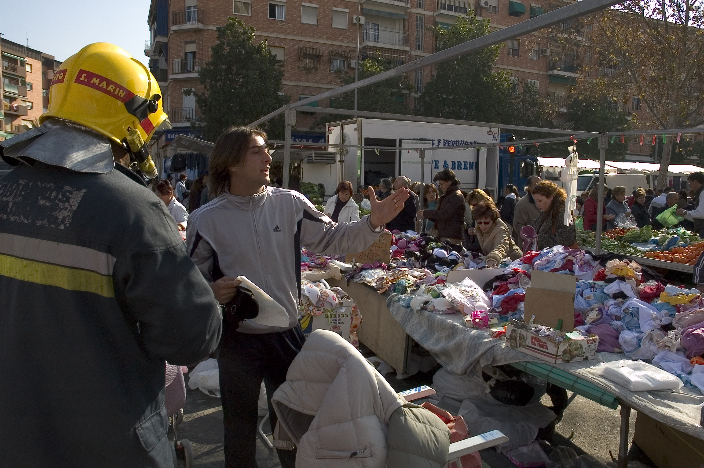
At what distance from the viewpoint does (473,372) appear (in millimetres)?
3473

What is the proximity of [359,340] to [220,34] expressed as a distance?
26015 mm

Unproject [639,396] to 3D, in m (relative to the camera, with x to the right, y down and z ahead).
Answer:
(1.36, 0.77, 2.51)

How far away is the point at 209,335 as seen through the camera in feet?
4.45

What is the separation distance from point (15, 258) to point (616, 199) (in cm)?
1036

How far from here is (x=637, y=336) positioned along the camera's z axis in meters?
3.23

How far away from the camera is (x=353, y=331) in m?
4.57

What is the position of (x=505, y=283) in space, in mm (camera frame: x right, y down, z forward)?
(1241, 397, 4281)

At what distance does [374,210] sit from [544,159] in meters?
21.0

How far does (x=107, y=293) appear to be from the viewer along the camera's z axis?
1.24 m

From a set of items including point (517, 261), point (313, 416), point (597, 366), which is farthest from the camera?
point (517, 261)

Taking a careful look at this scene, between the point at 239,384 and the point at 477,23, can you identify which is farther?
the point at 477,23

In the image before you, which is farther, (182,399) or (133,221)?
(182,399)

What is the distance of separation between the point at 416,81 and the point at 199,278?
1524 inches

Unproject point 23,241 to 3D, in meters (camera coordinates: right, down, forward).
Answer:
(-0.78, 0.02, 1.26)

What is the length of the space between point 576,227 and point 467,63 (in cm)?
2609

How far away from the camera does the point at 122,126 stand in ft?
4.67

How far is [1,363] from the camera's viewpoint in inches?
49.4

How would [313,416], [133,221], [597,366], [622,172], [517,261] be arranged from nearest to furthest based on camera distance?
[133,221]
[313,416]
[597,366]
[517,261]
[622,172]

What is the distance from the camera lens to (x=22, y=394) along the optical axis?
1237mm

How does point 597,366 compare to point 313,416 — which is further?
point 597,366

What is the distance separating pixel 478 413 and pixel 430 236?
3.51 m

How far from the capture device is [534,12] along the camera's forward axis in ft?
135
